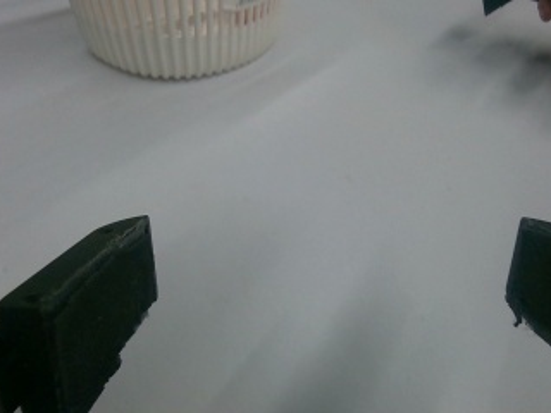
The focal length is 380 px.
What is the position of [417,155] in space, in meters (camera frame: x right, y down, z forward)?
(0.090, -0.032, 0.231)

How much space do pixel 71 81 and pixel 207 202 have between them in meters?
0.140

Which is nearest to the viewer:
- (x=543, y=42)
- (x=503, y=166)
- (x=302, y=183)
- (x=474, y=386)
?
(x=474, y=386)

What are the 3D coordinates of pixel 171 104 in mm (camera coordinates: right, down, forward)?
(-66, -66, 244)

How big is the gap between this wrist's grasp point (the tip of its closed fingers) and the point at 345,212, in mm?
84

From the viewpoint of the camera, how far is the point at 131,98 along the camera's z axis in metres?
0.244

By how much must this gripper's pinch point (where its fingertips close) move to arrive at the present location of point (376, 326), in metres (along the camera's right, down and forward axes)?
(0.026, 0.042, 0.040)

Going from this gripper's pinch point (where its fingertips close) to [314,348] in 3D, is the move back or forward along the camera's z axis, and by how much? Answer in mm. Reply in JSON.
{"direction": "forward", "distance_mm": 33}

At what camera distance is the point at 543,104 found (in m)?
0.290

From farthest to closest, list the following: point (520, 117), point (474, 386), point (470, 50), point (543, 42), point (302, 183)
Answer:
point (543, 42) > point (470, 50) > point (520, 117) > point (302, 183) > point (474, 386)

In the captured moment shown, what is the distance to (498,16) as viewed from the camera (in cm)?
40.9

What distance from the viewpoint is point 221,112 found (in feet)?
0.793

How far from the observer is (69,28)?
11.70 inches

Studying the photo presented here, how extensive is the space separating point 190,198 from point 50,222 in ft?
0.206

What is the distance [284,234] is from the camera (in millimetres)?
181

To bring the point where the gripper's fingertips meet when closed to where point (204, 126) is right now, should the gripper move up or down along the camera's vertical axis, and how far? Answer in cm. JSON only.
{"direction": "up", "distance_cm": 5.6}

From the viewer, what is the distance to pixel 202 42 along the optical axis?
238 millimetres

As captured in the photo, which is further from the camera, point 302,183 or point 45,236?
point 302,183

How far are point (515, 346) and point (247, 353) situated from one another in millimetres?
113

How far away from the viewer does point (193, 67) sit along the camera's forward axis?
25.0 cm

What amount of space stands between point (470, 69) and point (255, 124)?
21.3cm

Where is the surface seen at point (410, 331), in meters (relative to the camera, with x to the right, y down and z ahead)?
(0.057, 0.052, 0.153)

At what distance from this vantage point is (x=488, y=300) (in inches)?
6.51

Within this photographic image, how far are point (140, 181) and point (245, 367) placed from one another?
110 mm

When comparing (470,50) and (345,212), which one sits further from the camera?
(470,50)

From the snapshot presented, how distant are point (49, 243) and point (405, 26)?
14.22 inches

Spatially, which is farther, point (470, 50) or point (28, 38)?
point (470, 50)
